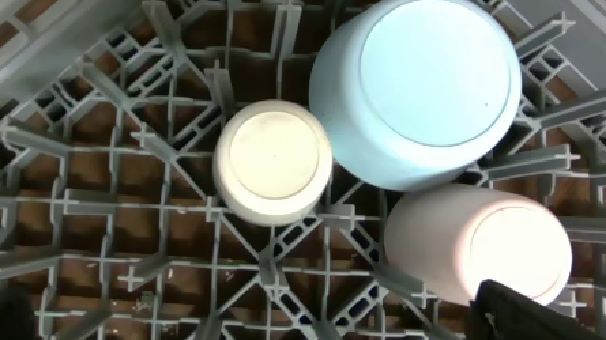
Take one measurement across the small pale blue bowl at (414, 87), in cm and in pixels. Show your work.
Physical span ≈ 10.0 cm
Opposite edges: (366, 9), (465, 167)
Span in the image = sqrt((465 - 366)^2 + (167 - 9)^2) = 186 px
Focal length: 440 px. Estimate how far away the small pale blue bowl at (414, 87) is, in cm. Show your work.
Depth = focal length * physical span / span in the image = 440 * 10.0 / 186 = 23.7 cm
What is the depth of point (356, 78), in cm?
23.1
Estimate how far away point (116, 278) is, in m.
0.312
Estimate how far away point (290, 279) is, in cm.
31.0
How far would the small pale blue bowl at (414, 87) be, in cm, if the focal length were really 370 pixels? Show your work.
Depth = focal length * physical span / span in the image = 370 * 10.0 / 186 = 19.9 cm
